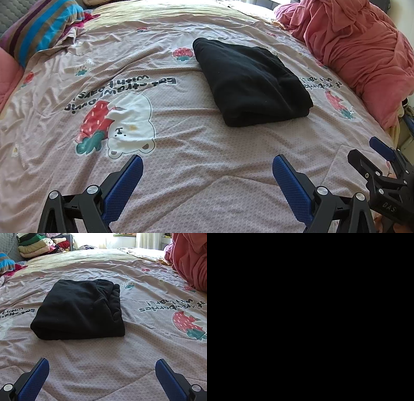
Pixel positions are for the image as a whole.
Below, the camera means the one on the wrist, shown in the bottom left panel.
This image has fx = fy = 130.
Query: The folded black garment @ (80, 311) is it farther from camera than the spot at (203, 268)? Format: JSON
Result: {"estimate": false}
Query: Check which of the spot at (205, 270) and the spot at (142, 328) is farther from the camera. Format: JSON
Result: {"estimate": "spot at (205, 270)"}
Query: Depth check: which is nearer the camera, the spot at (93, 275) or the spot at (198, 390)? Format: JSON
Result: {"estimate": "spot at (198, 390)"}
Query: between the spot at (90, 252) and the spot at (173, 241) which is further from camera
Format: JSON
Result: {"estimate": "spot at (90, 252)"}
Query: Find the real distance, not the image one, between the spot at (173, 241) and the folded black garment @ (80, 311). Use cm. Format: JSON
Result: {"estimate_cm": 55}
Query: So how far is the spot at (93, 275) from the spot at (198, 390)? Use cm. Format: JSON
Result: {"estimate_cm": 62}
